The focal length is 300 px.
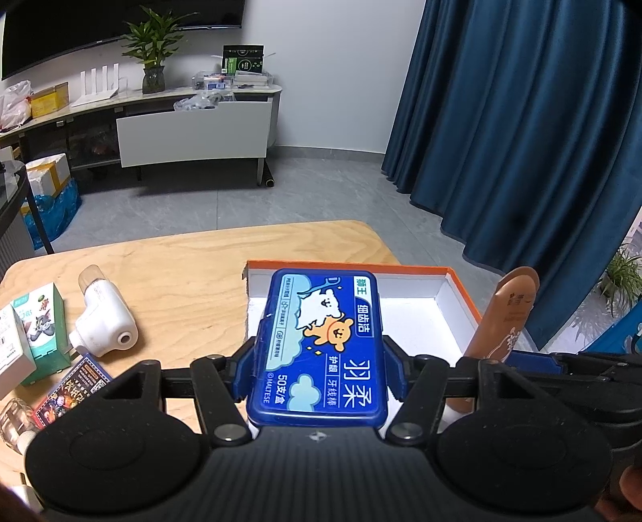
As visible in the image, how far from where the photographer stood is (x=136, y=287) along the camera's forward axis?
291 millimetres

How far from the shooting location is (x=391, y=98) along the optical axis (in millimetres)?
1476

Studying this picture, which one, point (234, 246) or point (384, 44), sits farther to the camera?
point (384, 44)

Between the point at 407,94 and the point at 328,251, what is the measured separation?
1394 mm

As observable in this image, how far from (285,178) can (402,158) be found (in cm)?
63.6

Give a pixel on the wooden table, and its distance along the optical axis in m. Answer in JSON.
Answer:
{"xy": [181, 265], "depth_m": 0.329}

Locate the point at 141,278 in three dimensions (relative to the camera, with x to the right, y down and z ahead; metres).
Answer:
(-0.206, 0.005, 0.303)

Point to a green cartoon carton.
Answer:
(40, 321)

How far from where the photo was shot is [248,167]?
145.5 centimetres

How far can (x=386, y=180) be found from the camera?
5.334ft

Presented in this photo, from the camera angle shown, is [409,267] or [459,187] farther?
[459,187]

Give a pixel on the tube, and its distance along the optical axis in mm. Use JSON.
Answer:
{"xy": [508, 317], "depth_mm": 159}

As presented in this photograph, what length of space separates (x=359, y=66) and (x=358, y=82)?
9.5 centimetres

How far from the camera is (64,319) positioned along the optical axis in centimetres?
23.5

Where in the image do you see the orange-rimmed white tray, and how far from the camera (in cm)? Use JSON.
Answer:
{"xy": [454, 299], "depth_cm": 31.3}

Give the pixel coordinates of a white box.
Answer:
[10,349]

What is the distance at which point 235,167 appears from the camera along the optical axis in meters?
1.44

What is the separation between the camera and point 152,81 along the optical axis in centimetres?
93.1

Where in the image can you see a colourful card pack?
(72, 386)

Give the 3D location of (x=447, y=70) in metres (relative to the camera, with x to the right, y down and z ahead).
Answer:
(0.612, -0.961, 1.066)

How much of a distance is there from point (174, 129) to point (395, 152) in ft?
3.75

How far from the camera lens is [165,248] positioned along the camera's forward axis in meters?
0.35

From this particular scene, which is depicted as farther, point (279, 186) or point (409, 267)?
point (279, 186)
